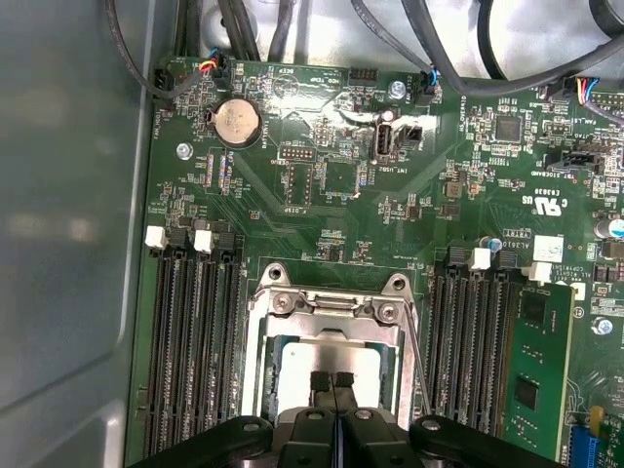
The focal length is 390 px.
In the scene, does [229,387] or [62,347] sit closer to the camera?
[62,347]

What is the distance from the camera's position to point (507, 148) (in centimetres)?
17.4

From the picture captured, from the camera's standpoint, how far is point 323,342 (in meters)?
0.168

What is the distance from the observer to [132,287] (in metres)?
0.173

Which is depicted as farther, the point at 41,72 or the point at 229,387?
the point at 229,387

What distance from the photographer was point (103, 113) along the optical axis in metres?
0.143

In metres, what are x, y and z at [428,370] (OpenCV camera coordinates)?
(0.053, 0.059, 0.172)

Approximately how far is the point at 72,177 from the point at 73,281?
0.036 metres

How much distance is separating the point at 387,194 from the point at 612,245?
101 mm

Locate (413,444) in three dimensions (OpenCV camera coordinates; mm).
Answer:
(28, 56, 104)

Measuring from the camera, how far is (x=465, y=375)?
171mm

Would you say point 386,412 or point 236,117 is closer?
point 386,412

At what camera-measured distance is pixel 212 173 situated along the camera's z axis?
0.580ft

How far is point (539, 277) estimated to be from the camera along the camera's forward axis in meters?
0.153

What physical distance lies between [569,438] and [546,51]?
182 millimetres

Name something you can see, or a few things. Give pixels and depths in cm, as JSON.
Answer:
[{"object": "cpu cover", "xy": [332, 322], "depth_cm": 16.8}, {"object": "motherboard", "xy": [322, 185], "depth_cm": 17.6}]

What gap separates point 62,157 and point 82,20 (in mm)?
46

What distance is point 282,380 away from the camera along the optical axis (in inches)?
6.59
